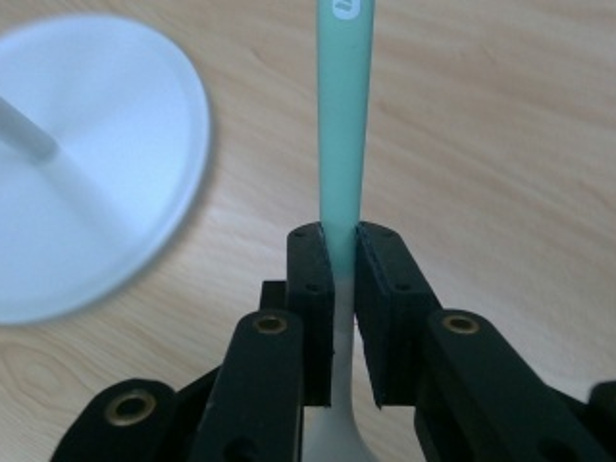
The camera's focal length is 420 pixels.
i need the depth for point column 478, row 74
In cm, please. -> It's roughly 24.5 cm from the lens.
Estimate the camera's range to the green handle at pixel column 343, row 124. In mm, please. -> Roughly 86 mm.
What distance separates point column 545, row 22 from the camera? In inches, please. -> It's roughly 9.9 in from the lens.
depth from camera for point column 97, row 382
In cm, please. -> The depth is 20.8 cm.
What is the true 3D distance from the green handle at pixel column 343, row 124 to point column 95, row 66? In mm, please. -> It comes to 242 mm.
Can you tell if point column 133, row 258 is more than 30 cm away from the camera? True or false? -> false
